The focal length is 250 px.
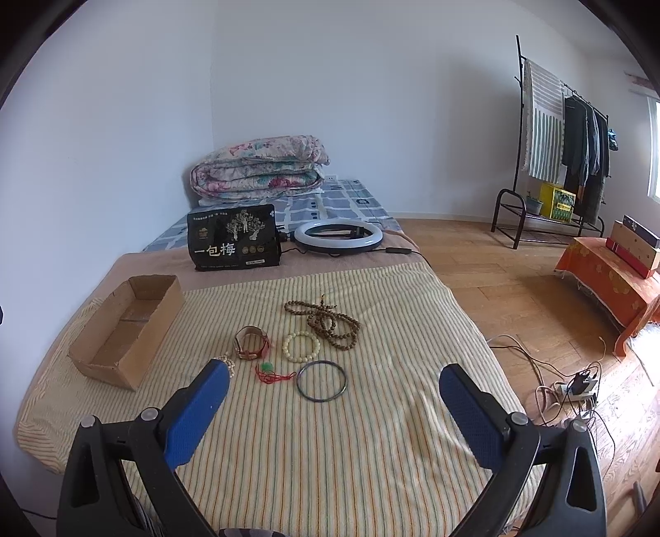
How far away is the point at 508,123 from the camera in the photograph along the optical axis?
4.602 ft

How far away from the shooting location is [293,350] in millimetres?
382

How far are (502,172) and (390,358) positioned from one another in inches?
86.05

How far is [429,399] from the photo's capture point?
29.6cm

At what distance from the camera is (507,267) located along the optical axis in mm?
1261

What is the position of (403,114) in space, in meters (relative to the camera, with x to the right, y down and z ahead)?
(0.510, -1.227, 1.449)

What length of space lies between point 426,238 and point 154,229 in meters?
1.57

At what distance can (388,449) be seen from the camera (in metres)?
0.25

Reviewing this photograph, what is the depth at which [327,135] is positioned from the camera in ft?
4.99

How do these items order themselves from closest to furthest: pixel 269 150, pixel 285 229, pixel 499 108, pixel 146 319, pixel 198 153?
pixel 146 319 < pixel 285 229 < pixel 269 150 < pixel 198 153 < pixel 499 108

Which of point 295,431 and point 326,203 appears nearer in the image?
point 295,431

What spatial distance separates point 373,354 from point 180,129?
1.43 meters

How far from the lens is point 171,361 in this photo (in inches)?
13.81

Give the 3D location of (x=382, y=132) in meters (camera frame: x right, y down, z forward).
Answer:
(0.356, -1.088, 1.521)

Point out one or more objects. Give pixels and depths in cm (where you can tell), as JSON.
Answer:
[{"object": "ring light", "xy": [338, 236]}, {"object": "pearl bracelet", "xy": [231, 364]}, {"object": "brown bead necklace", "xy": [326, 322]}, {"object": "brown leather band", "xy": [251, 343]}, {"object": "folded quilt", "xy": [260, 172], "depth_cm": 119.4}, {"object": "cream bead bracelet", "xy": [301, 347]}]

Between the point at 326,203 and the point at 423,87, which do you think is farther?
the point at 423,87

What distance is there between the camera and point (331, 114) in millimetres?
1437

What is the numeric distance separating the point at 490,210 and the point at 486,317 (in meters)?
1.45
